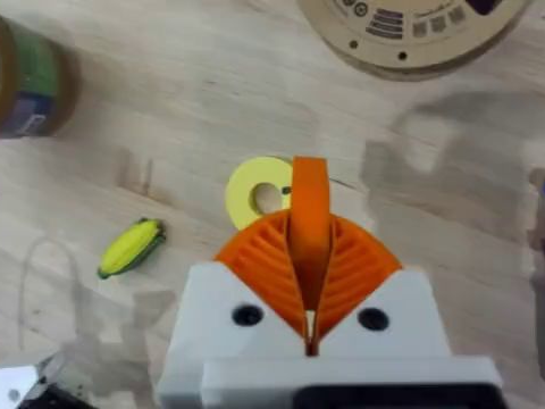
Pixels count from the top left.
(1) Tell me which of pixel x=61, y=334 and pixel x=442, y=173 is more distant from the lens. Answer in a sentence.
Solution: Pixel x=61, y=334 is more distant.
(2) Given pixel x=164, y=309 and pixel x=478, y=52, return the one closer to the camera. Answer in a sentence.
Solution: Pixel x=478, y=52 is nearer the lens.
(3) What's the depth of pixel x=120, y=334 in this frame (inches)? Tell me briefly.
Solution: Approximately 21 inches.
(4) quick q: pixel x=67, y=106 under 30 inches from the cam? Write 1 for yes and 0 for no.
Solution: 1
(5) Please tell me the depth of pixel x=424, y=69 as seen from the camera. [inches] Tell me briefly.
Solution: Around 15 inches.
